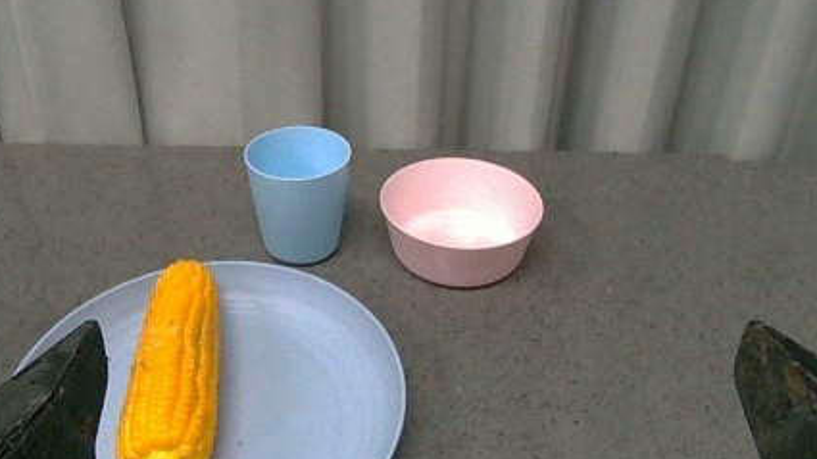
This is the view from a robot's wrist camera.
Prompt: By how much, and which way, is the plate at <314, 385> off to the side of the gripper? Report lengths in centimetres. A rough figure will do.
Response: The horizontal offset in the image from the tool tip to the plate at <314, 385> is 3 cm to the left.

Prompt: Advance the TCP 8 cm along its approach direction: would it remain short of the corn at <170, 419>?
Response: Yes.

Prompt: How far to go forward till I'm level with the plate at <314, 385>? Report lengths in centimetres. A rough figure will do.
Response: The approach-axis offset between the TCP and the plate at <314, 385> is 26 cm.

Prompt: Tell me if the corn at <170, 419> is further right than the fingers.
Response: No.

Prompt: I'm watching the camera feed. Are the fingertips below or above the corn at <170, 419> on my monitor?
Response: The fingertips appear above the corn at <170, 419> in the photo.

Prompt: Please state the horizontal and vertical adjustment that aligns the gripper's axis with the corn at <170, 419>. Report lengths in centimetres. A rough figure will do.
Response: The in-plane displacement from the gripper axis to the corn at <170, 419> amounts to 10 cm to the left and 23 cm down.

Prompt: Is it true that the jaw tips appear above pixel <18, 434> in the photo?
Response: Yes.

